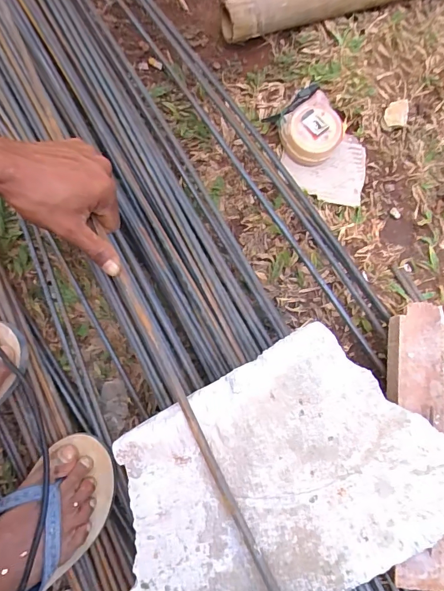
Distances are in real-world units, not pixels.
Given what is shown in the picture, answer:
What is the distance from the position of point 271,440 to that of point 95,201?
0.262 m

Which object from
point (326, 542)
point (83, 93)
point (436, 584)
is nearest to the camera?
point (326, 542)

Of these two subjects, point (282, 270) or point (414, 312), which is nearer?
point (414, 312)

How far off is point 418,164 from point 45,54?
1.759ft

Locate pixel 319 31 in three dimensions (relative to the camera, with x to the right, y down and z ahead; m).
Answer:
(0.146, -0.396, 0.596)

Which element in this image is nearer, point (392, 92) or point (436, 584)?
point (436, 584)

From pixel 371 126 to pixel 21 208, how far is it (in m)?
0.481

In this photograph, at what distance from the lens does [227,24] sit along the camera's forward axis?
57.1 centimetres

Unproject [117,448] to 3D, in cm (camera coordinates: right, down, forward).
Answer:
(-9.3, 13.7, 35.1)

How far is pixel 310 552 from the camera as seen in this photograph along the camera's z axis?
319 millimetres

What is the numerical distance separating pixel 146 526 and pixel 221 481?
0.264 feet

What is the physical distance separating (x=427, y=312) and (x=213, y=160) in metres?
0.344

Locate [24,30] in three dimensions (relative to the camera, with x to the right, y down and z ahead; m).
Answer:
(-0.273, -0.366, 0.549)

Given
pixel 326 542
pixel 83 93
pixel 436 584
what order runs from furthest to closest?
pixel 83 93 → pixel 436 584 → pixel 326 542

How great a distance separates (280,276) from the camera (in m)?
0.525

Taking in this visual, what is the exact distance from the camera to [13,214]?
1.882 feet

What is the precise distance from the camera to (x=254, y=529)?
32.6cm

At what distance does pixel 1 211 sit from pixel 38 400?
0.284 metres

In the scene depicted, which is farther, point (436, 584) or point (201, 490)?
point (436, 584)

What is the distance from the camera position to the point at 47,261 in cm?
57.0

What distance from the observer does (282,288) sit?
20.69 inches

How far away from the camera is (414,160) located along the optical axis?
1.858 ft

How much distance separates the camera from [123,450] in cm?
35.0
